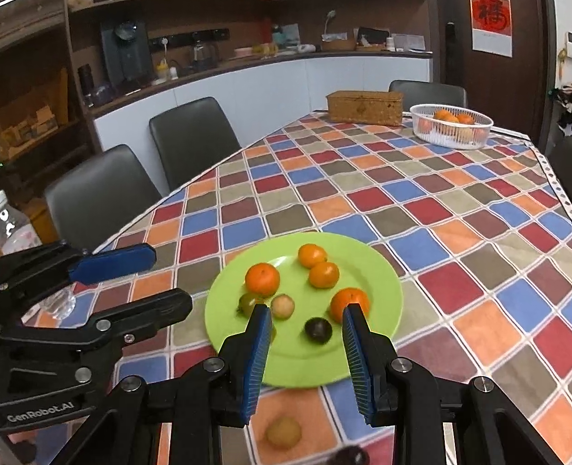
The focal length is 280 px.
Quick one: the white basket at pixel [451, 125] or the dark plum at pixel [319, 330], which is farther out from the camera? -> The white basket
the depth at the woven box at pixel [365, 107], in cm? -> 83.3 cm
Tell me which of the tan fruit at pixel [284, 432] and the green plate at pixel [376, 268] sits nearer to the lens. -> The tan fruit
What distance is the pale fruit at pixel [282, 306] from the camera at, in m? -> 0.286 m
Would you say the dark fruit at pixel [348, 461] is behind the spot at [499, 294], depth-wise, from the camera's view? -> No
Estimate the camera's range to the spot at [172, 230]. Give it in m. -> 0.492 m
